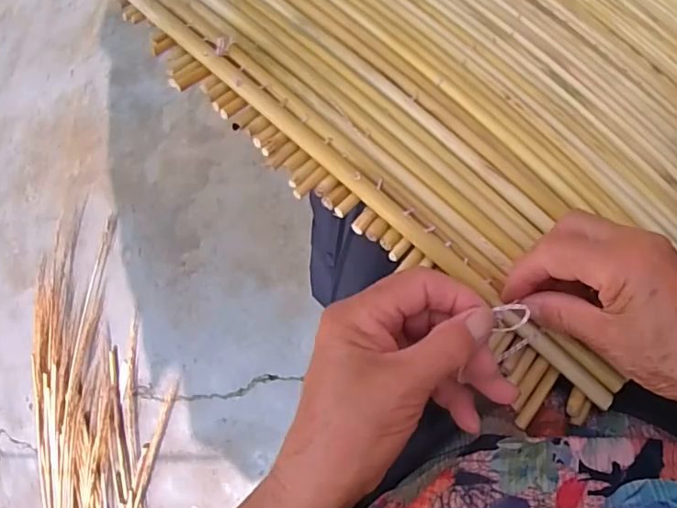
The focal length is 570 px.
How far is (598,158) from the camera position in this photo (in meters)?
0.342

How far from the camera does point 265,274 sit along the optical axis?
87.3 cm

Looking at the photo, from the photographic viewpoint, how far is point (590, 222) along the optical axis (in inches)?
10.16

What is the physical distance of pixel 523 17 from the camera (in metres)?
0.382

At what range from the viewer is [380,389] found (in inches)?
8.83

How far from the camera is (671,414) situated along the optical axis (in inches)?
11.17

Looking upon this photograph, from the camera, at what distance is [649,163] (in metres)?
0.350

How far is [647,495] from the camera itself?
0.217 meters

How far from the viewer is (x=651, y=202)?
0.337 metres
